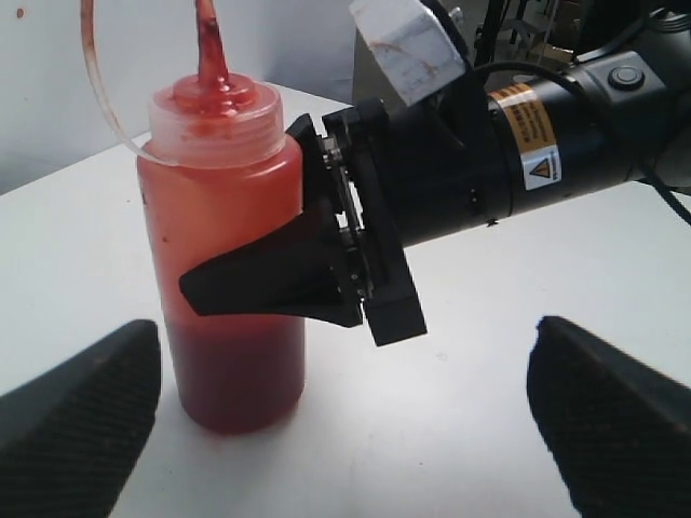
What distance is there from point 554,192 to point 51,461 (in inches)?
7.84

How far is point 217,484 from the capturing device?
0.26m

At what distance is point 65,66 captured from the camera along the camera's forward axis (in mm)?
464

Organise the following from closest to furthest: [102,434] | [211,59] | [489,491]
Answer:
[102,434], [211,59], [489,491]

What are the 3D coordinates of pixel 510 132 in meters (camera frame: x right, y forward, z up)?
(0.065, 0.210, 0.040)

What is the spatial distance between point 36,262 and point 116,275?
59mm

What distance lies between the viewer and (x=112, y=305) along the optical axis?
1.155ft

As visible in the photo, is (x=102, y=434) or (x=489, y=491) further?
(x=489, y=491)

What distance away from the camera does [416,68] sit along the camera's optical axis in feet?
0.62

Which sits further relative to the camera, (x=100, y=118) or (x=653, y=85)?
(x=100, y=118)

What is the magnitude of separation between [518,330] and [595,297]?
3.28 inches

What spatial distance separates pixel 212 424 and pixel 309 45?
63.0 cm

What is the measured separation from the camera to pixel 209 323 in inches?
9.31

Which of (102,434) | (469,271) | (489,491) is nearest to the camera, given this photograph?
(102,434)

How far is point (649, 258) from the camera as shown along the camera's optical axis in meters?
0.46

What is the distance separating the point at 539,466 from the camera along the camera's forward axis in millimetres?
285

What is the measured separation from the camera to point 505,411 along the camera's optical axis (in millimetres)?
312

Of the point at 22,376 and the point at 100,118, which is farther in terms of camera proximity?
the point at 100,118

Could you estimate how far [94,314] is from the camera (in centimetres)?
34.4

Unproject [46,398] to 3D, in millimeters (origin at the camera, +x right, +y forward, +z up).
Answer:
(-41, 75, -23)

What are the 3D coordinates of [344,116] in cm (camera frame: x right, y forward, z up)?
(0.1, 22.1, 5.0)

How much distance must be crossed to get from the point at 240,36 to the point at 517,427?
0.54 meters

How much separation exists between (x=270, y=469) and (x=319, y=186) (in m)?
0.15
